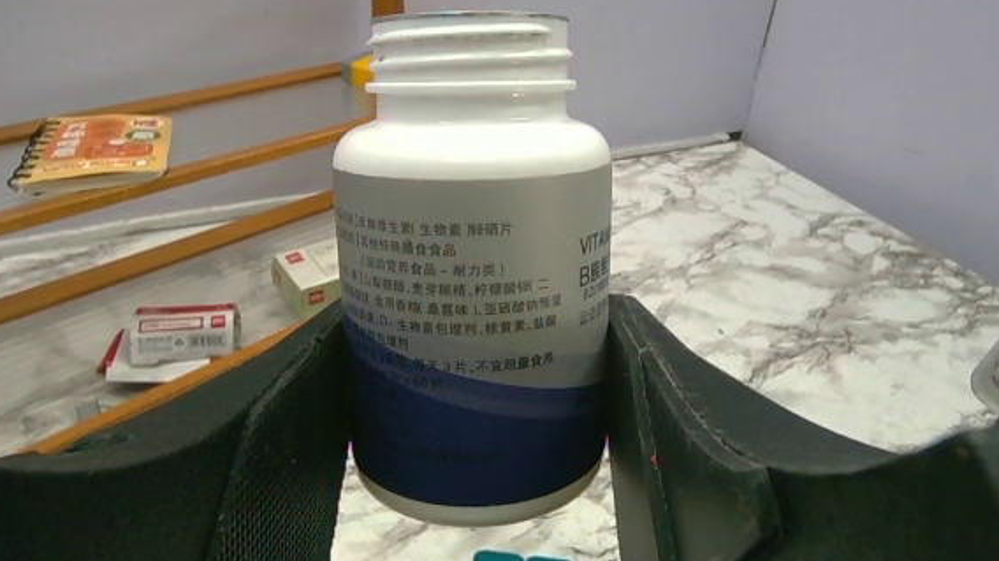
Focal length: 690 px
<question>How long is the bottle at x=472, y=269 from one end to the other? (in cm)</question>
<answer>In the real world, the longest dimension of the bottle at x=472, y=269 is about 8.4 centimeters.</answer>
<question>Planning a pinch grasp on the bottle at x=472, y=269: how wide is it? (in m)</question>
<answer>The span of the bottle at x=472, y=269 from edge to edge is 0.046 meters.</answer>
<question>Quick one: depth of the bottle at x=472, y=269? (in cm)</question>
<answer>Measured from the camera, the bottle at x=472, y=269 is 10.6 centimeters away.</answer>
